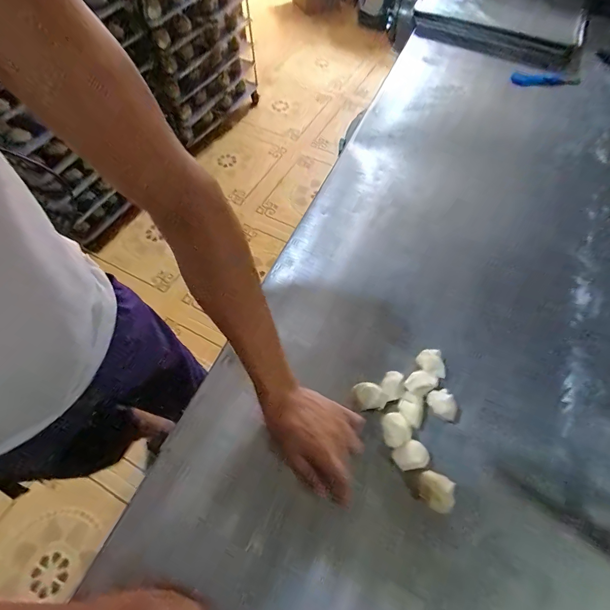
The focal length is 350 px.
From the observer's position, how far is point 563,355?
1.687ft

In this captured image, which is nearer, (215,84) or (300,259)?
(300,259)

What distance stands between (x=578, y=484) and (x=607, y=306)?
284 millimetres

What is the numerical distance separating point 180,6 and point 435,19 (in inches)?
46.03

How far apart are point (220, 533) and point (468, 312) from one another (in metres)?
0.47

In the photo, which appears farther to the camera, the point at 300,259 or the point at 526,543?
the point at 300,259

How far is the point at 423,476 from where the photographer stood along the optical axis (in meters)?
0.42

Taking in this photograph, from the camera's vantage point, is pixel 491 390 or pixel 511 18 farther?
pixel 511 18

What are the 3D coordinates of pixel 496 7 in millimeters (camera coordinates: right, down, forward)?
(537, -835, 967)

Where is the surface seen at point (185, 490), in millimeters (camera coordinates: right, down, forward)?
(-154, 237, 443)

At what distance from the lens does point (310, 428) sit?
421 millimetres

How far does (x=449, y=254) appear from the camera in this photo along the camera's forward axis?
1.899 ft

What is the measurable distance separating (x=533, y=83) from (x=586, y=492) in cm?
97.2

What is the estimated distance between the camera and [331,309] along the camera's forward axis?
1.861ft

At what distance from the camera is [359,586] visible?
1.286ft

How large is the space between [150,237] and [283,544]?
1.53 meters

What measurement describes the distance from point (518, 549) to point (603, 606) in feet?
0.31

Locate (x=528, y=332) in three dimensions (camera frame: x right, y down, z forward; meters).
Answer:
(0.342, 0.042, 0.527)

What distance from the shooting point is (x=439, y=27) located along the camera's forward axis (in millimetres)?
954

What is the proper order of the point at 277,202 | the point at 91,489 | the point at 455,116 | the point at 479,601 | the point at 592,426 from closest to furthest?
the point at 479,601 → the point at 592,426 → the point at 455,116 → the point at 91,489 → the point at 277,202

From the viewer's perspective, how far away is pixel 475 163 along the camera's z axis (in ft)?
3.29

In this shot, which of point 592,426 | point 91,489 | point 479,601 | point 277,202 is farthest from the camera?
point 277,202

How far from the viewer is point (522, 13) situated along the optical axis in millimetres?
974
